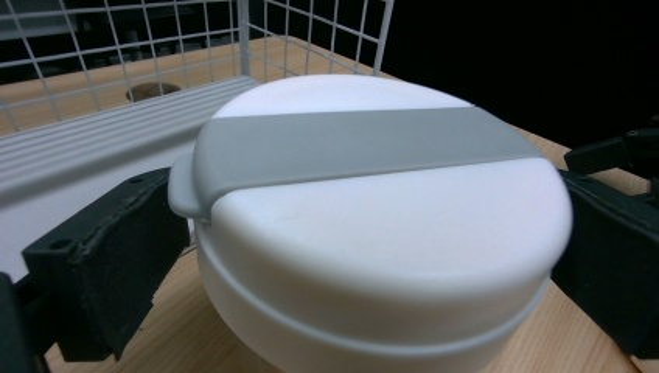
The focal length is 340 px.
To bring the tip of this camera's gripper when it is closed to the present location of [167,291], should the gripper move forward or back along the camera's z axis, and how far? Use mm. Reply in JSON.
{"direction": "forward", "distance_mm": 55}

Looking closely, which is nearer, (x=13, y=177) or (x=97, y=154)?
(x=13, y=177)

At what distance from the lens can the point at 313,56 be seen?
0.460 m

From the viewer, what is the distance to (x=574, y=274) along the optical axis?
72 mm

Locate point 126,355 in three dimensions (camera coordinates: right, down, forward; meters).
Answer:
(-0.086, 0.071, 0.141)

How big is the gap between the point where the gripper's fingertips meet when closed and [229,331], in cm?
9.6

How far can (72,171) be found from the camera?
197 mm

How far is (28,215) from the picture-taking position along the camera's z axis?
0.572 feet

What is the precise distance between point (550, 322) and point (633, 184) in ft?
0.664

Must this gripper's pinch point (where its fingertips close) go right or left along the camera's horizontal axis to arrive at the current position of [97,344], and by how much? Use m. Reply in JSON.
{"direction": "left", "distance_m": 0.050}

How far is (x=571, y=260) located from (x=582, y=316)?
0.156 metres

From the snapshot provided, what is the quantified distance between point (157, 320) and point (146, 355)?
0.015m

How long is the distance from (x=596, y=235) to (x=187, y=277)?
0.170m

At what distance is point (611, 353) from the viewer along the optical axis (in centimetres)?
17.3

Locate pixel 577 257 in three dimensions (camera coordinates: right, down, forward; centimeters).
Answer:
(5.2, 1.5, 7.1)

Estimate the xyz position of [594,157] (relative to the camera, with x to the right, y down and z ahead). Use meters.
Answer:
(0.215, -0.024, 0.271)

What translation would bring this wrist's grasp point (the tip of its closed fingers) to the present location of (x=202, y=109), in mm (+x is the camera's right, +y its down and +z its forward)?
(-112, -64, 160)

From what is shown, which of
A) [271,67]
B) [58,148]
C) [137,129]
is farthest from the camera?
[271,67]

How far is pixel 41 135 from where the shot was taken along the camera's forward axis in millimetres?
219

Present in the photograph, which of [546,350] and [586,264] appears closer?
[586,264]

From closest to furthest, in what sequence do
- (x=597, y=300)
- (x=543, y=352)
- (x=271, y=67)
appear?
1. (x=597, y=300)
2. (x=543, y=352)
3. (x=271, y=67)

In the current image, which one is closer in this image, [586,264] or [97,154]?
[586,264]

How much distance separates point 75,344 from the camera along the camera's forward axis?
0.058 meters

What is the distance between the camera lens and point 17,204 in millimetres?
178

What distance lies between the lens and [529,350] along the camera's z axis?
0.550 feet

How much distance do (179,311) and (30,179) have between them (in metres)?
0.120

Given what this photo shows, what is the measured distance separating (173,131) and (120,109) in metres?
0.053
